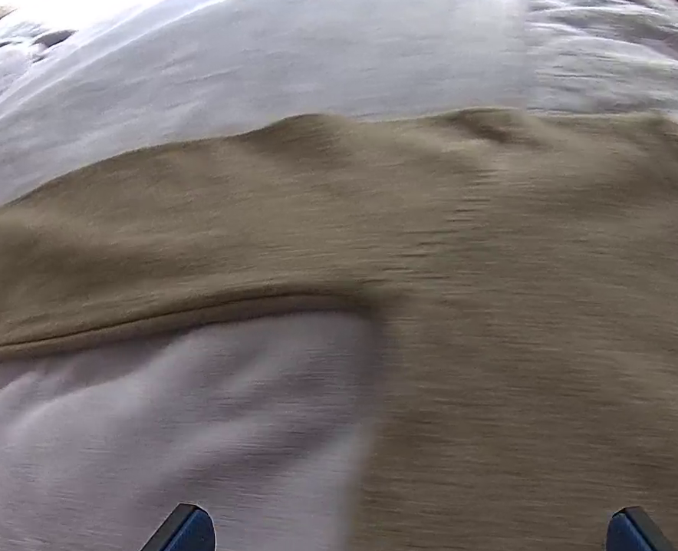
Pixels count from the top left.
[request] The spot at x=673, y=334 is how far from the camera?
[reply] 16.4cm
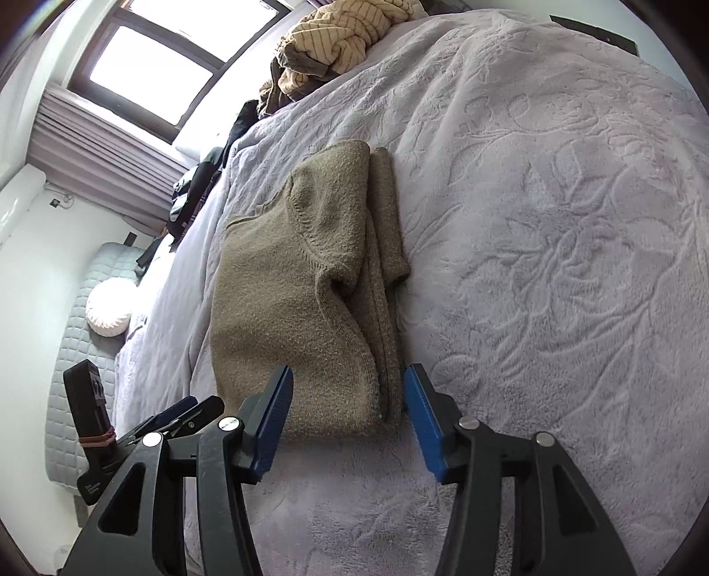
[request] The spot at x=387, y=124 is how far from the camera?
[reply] 25.3cm
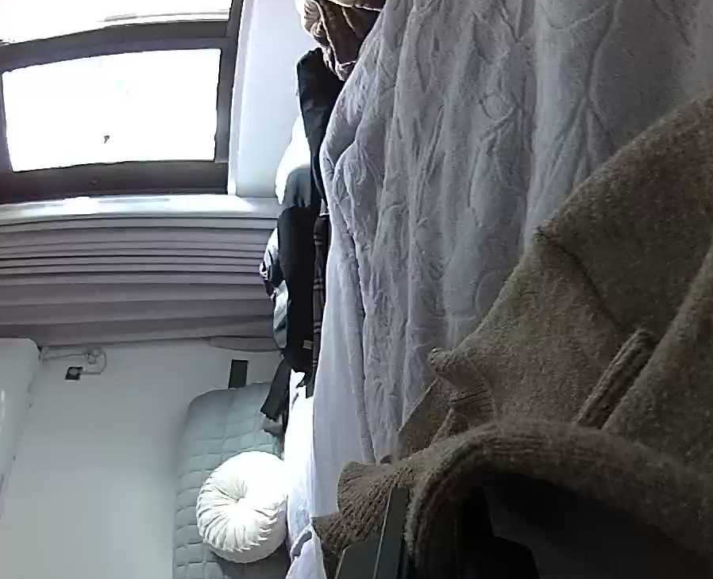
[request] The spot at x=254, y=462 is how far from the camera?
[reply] 154.1cm
